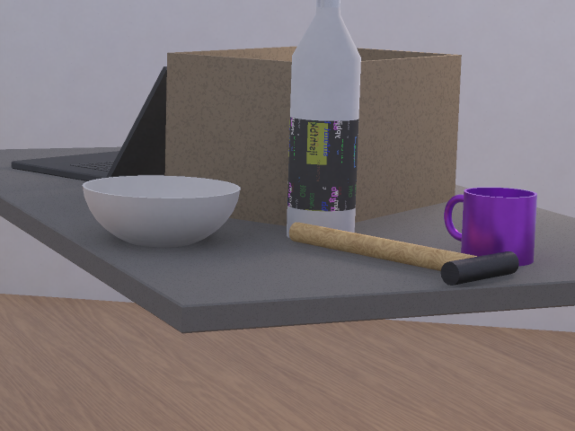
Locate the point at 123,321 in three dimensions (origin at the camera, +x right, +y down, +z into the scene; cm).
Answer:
(-52.0, 33.5, 509.4)

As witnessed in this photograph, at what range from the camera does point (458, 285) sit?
1796 mm

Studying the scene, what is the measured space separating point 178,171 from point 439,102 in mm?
408

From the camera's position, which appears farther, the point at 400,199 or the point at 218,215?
the point at 400,199

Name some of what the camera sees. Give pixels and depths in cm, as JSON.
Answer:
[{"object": "mug", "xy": [495, 222], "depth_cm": 190.5}, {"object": "bottle", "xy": [324, 124], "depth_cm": 201.4}]

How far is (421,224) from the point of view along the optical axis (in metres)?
2.20

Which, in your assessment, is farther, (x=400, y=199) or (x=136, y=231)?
(x=400, y=199)

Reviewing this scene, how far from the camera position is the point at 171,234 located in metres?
1.94

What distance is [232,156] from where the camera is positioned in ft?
7.19

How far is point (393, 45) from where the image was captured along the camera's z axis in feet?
16.71

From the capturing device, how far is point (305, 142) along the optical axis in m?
2.02

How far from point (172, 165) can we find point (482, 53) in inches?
115.65

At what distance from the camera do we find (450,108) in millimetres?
2393

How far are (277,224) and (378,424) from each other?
6.464 feet

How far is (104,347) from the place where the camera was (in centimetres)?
474.0

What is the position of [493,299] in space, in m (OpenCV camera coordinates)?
(0.231, 0.094, 1.799)

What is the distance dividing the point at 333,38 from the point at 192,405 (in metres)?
2.29
